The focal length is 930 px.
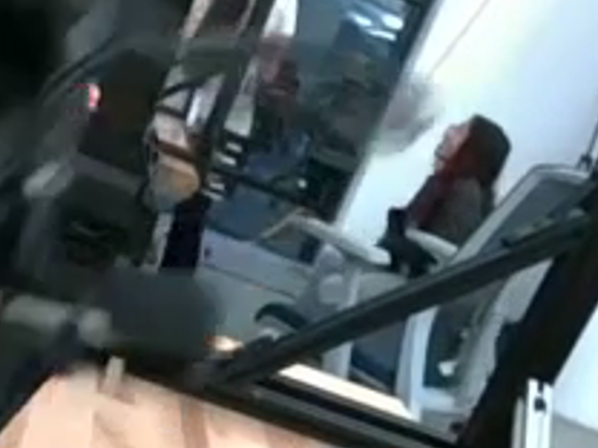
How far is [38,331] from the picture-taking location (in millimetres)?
285

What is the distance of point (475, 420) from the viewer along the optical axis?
0.799 metres

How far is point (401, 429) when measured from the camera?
2.683 feet

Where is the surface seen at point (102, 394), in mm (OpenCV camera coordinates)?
(-142, 123, 656)

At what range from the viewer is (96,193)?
64.8cm

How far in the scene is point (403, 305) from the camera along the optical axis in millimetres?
755

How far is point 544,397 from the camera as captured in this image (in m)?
0.785

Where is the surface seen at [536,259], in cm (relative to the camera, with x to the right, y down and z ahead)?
(17.3, 3.0, 77.0)

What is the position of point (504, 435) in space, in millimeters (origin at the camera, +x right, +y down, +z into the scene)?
(160, 172, 790)

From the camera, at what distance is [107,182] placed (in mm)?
655

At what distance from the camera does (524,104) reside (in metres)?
4.715

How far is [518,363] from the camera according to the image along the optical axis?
0.791m

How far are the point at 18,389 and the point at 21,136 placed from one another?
84 millimetres
